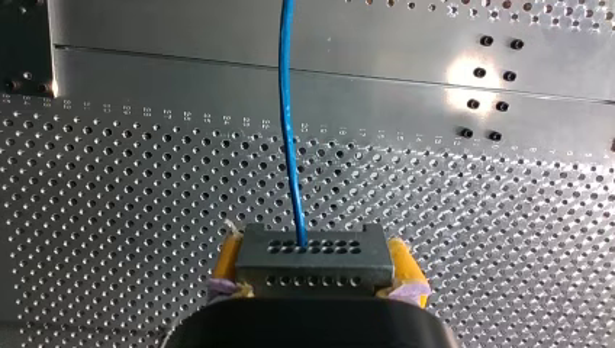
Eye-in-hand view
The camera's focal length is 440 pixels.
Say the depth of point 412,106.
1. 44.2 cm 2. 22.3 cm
1

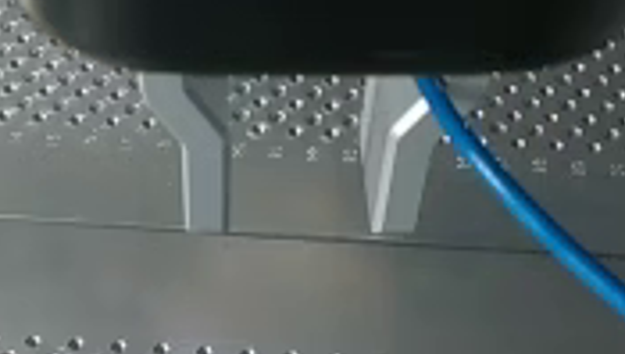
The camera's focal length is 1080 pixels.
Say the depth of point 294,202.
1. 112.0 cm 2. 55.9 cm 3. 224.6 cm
2

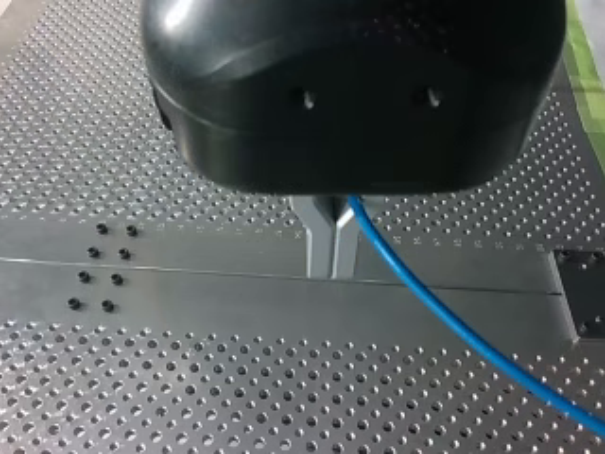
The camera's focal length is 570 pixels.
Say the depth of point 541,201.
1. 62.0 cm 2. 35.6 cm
1

